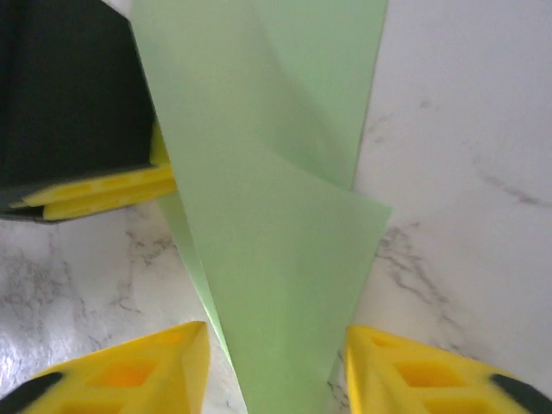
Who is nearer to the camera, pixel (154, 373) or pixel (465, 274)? Pixel (154, 373)
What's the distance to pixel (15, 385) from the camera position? About 6.3 in
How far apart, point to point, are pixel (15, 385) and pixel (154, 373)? About 5.8 in
